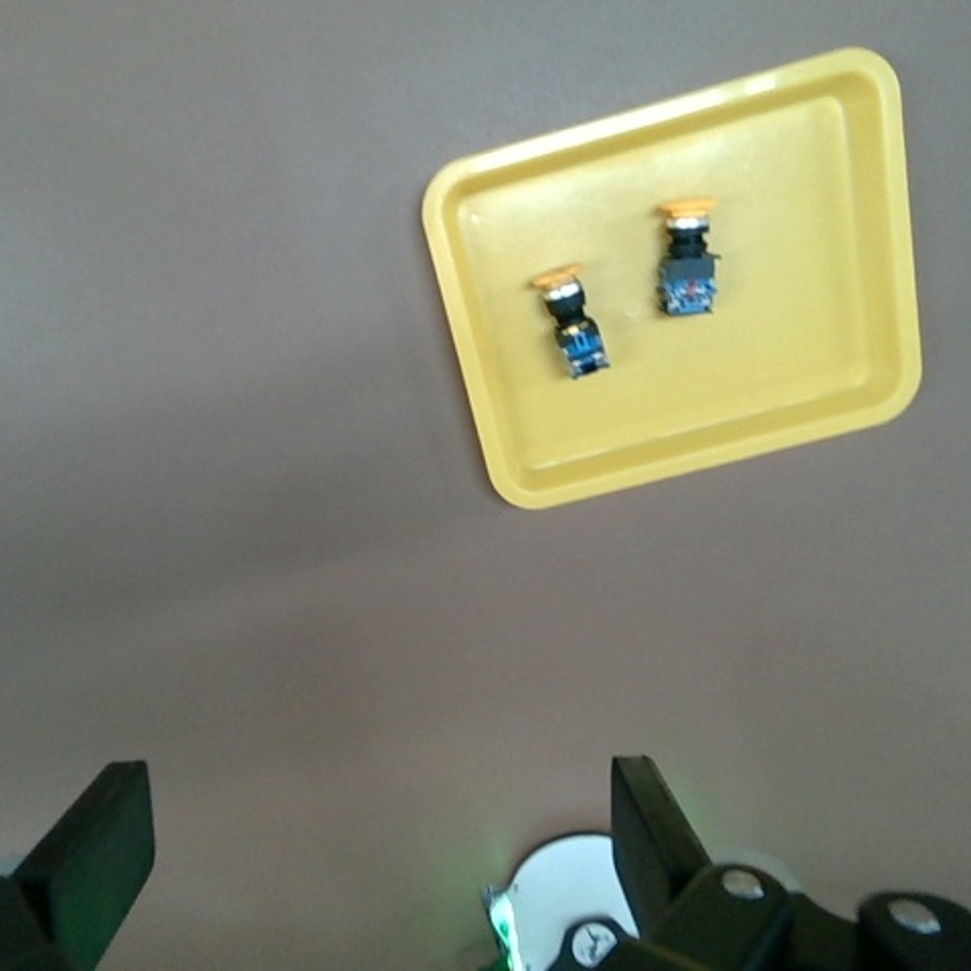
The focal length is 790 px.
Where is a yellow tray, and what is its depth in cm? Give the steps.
Location: (804, 355)
Endpoints: (453, 340), (908, 224)
Apparent size = sqrt((908 - 453)^2 + (340 - 224)^2) = 470 px
Actual size ≈ 33.5 cm
Depth = focal length * actual size / apparent size = 790 * 33.5 / 470 = 56.3 cm
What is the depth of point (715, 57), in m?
0.54
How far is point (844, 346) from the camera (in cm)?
60.3
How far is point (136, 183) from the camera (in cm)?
56.7
